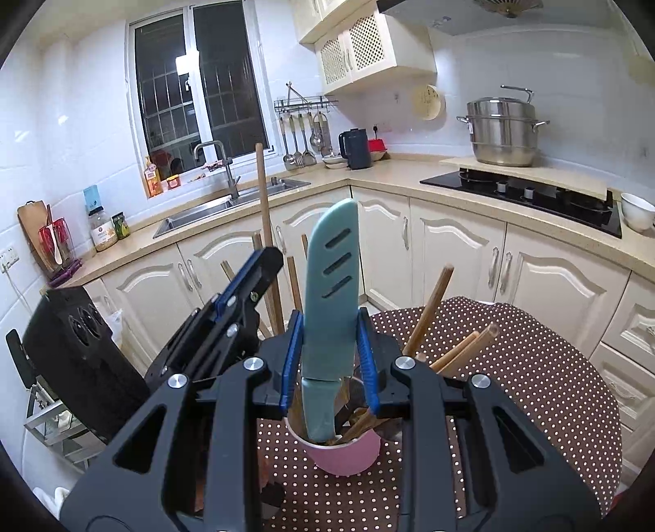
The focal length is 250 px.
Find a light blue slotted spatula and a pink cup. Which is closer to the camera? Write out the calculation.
Light blue slotted spatula: at (330, 287), depth ≈ 9.8 cm
Pink cup: at (348, 454), depth ≈ 15.9 cm
Compare the depths: 9.8 < 15.9
Closer to the camera: light blue slotted spatula
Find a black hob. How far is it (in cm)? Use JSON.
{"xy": [524, 192], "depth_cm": 55.5}
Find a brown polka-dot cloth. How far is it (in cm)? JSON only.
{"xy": [512, 389], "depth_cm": 22.8}
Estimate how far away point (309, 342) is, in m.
0.107
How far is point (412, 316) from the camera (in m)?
0.407
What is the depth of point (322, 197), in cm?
117.0
